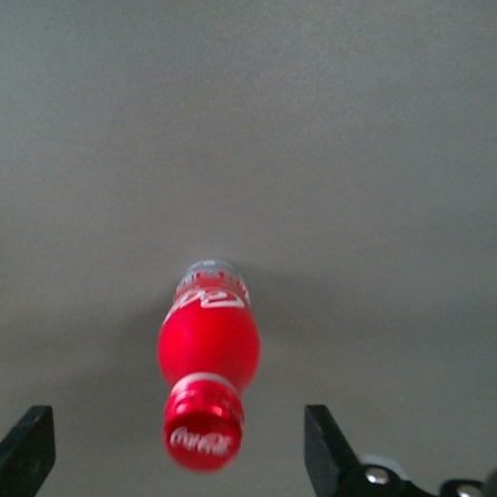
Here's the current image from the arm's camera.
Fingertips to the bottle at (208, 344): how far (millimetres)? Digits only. 41
